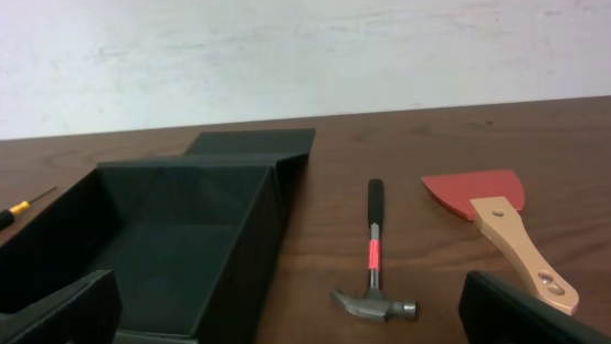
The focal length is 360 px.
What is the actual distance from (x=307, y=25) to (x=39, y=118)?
0.556m

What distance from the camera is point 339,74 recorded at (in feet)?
1.889

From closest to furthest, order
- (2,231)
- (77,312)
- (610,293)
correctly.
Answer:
(77,312)
(610,293)
(2,231)

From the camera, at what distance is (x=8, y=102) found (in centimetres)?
65.7

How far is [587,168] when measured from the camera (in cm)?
41.2

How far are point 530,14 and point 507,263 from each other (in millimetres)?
385

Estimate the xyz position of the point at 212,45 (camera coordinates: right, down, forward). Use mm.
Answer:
(-150, -203, 567)

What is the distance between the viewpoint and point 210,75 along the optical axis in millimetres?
594

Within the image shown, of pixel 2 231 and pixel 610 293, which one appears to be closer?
pixel 610 293

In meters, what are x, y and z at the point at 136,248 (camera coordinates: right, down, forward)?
(-0.178, 0.080, 0.369)

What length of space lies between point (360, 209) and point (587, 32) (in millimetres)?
428

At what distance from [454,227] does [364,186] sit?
112 millimetres

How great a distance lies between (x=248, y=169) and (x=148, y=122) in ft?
1.372

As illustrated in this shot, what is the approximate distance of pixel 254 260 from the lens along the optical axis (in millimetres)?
273

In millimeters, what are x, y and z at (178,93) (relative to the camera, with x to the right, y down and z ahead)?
(-224, -138, 618)

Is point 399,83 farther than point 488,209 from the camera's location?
Yes

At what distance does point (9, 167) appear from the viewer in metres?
0.580

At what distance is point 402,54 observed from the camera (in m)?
0.551

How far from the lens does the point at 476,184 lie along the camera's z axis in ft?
1.258

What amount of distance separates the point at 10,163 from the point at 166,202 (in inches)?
17.14

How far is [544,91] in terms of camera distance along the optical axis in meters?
0.565

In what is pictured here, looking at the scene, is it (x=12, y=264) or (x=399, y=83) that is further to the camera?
(x=399, y=83)

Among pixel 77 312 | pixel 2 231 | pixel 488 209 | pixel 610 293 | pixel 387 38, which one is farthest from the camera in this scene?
pixel 387 38
